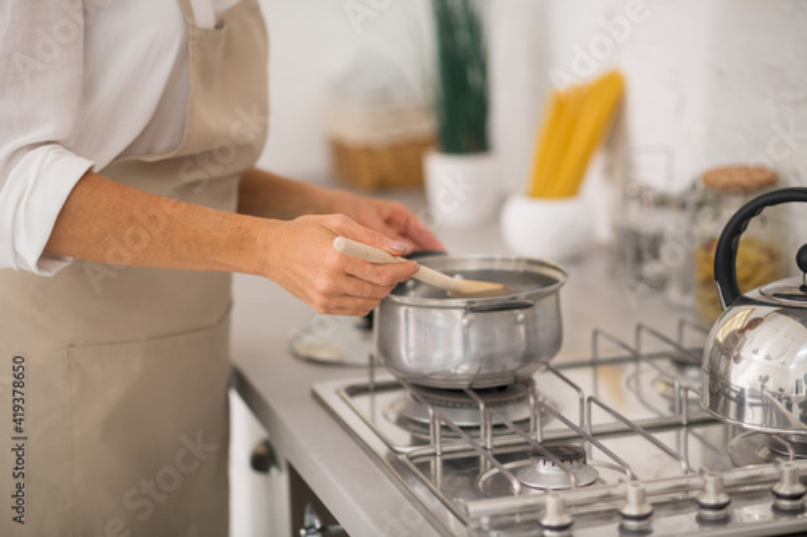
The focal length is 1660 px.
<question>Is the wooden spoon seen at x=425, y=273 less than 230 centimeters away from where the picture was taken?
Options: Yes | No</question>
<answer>Yes</answer>
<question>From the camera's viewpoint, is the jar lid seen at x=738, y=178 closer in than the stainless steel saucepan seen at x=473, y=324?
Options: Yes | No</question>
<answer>No</answer>
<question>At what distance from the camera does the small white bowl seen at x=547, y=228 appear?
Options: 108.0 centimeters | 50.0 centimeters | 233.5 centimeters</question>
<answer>233.5 centimeters</answer>
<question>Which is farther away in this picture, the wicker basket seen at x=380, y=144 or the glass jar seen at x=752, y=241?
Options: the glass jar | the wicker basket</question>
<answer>the wicker basket</answer>
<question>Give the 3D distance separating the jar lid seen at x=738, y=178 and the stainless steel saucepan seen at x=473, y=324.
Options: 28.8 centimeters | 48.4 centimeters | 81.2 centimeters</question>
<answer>48.4 centimeters</answer>
